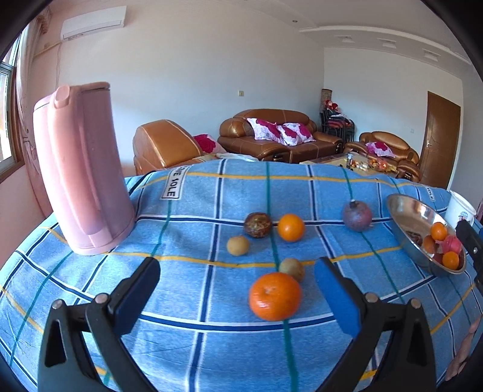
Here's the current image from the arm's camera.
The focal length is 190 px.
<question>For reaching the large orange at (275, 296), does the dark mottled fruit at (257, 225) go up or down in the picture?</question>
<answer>down</answer>
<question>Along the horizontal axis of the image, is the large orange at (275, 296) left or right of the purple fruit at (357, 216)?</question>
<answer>left</answer>
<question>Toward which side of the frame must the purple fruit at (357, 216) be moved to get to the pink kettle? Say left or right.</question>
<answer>left</answer>
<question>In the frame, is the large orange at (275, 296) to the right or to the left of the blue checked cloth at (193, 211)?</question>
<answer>right</answer>
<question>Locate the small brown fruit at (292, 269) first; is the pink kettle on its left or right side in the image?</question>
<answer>left</answer>
